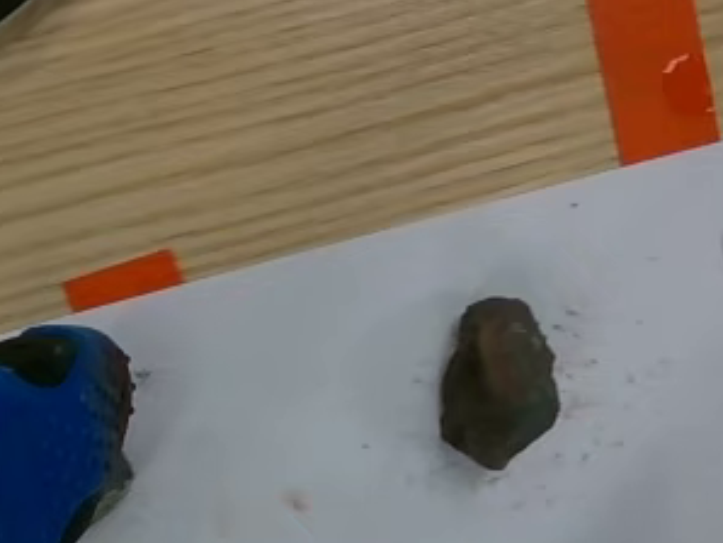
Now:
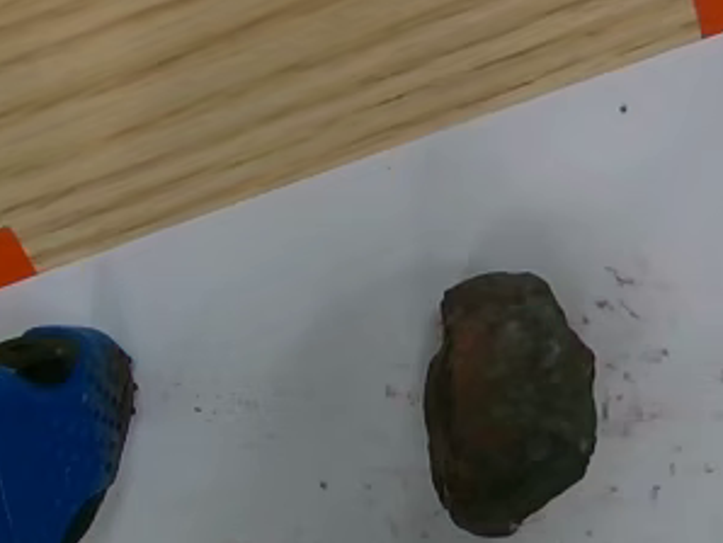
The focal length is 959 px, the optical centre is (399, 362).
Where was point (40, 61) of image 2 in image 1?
[210, 141]
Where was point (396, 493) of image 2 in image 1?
[415, 454]
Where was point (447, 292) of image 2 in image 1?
[467, 308]
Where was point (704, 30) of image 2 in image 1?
[622, 162]
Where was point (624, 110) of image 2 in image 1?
[575, 205]
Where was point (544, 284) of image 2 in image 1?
[527, 306]
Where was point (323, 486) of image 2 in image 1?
[365, 446]
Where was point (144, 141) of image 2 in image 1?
[272, 199]
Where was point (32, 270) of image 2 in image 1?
[181, 280]
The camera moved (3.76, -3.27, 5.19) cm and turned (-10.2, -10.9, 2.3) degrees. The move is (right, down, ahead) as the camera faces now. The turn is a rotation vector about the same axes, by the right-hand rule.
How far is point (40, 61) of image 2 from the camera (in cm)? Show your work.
Match in image 1: (210, 141)
Lens distortion: small
Corrected for the turn = (210, 141) rotated by (10.2, 10.9, -2.3) degrees = (377, -38)
Disparity in x = 377 - 40 = 337 px
Pixels from centre = 377 - 399 = -22 px
Depth = (focal length · move right - pixels from centre · move ahead) / disparity = (959 · 3.76 - (-22) · 5.19) / 337 = (3605.84 - (-114.18)) / 337 = 3720.02 / 337 = 11.0 cm
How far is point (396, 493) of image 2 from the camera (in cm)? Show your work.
Match in image 1: (415, 454)
Lens distortion: small
Corrected for the turn = (415, 454) rotated by (10.2, 10.9, -2.3) degrees = (601, 278)
Disparity in y = 278 - 493 = -215 px
Pixels from centre = 278 - 362 = -84 px
Depth = (focal length · move down - pixels from centre · move ahead) / disparity = (959 · (-3.27) - (-84) · 5.19) / (-215) = (-3135.93 - (-435.96)) / (-215) = -2699.97 / (-215) = 12.6 cm
